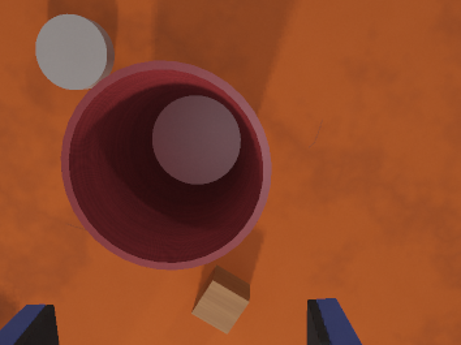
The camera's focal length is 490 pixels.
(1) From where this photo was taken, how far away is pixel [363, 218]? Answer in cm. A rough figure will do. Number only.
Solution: 28
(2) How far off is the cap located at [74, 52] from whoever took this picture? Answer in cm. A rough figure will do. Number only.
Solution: 25
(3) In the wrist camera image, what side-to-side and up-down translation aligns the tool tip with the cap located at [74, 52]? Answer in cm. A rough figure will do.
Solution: left 7, then up 8
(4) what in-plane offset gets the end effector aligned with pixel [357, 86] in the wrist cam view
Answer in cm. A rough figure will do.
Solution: right 8, then up 6
